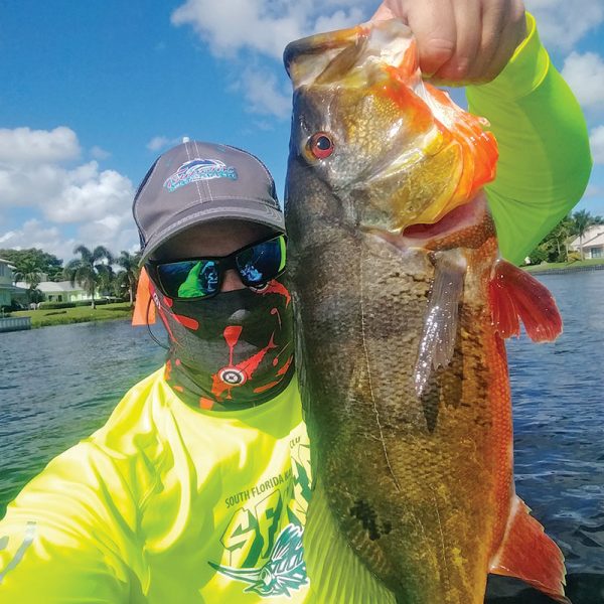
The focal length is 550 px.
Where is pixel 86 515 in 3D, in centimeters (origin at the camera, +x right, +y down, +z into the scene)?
(-87, 86, 223)

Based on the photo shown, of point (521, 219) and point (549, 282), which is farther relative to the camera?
point (549, 282)

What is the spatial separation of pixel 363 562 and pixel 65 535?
1.13 m

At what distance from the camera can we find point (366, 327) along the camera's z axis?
6.10ft

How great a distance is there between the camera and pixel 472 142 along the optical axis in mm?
1744

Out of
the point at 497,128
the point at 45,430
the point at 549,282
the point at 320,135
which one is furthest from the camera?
the point at 549,282

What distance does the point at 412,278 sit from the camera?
1807mm

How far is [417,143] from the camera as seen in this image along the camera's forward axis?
1.77 m

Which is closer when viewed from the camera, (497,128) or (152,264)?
(497,128)

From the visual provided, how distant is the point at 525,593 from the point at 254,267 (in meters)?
4.56

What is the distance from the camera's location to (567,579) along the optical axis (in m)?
5.32

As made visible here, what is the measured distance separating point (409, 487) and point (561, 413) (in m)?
10.0

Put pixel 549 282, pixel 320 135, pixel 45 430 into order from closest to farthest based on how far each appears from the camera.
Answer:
pixel 320 135 → pixel 45 430 → pixel 549 282

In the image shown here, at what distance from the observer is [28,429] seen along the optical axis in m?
15.3

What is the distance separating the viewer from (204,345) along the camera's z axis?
281cm

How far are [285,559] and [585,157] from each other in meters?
2.32

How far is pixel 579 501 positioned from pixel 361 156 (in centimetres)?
667

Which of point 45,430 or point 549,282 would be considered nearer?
point 45,430

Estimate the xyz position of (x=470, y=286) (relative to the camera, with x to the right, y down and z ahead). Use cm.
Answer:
(54, -5, 179)

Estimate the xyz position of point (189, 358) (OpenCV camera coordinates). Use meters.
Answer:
(-0.57, 0.29, 2.83)

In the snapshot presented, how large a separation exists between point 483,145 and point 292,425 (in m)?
1.78

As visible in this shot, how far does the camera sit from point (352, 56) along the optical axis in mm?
1837

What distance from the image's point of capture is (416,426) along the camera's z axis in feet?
5.98
